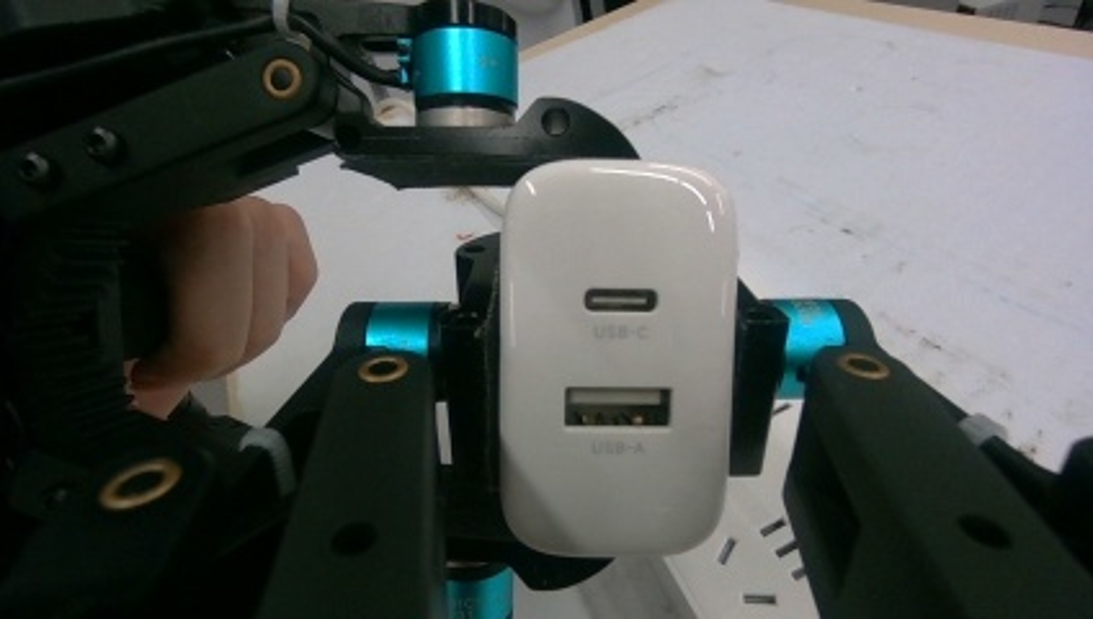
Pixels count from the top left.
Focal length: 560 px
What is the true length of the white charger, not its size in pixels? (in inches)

It measures roughly 2.0 inches.

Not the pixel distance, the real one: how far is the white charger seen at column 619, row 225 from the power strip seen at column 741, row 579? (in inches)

Somewhere around 4.6 inches.

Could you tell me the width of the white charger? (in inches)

I'd say 1.2 inches.

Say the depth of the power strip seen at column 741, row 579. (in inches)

Approximately 5.6 inches.

